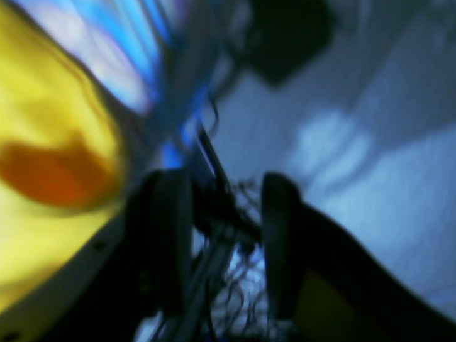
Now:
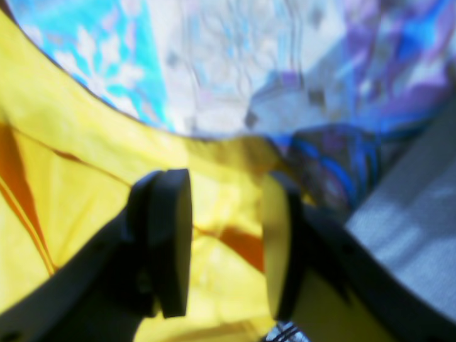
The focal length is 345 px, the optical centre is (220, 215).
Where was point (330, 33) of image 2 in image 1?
out of view
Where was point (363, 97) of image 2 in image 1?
out of view
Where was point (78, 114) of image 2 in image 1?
out of view
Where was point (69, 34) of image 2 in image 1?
out of view
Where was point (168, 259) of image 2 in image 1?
on the gripper
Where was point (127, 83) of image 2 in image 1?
out of view
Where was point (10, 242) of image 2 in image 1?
out of view
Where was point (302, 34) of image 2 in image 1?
out of view
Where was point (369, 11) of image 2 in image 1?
out of view
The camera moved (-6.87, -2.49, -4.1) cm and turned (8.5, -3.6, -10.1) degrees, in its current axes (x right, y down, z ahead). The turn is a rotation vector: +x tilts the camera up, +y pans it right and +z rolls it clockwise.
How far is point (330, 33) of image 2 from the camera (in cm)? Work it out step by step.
Match in image 1: out of view, so can't triangulate
Depth by eye ≈ 15.5 cm
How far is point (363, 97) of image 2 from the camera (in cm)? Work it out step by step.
Match in image 1: out of view, so can't triangulate
Depth by eye ≈ 15.6 cm
